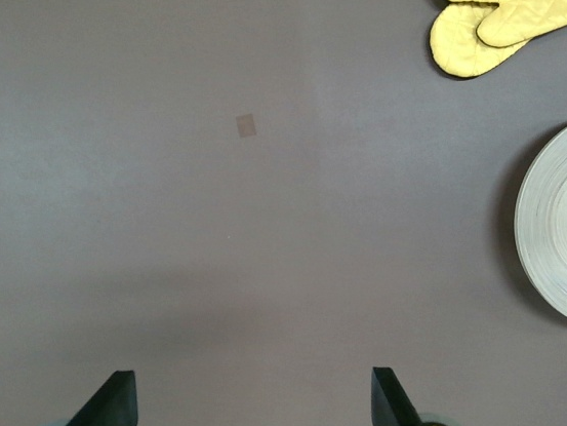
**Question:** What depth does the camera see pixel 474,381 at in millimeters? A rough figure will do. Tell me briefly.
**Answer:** About 568 mm from the camera.

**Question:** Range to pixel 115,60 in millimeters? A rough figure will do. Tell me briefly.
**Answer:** The camera is 556 mm from pixel 115,60.

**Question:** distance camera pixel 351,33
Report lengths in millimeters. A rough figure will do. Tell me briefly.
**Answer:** Roughly 549 mm.

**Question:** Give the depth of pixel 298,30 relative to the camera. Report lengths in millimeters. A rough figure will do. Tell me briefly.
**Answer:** Approximately 550 mm.

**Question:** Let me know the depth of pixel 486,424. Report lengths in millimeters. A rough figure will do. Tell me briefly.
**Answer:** Depth: 571 mm.

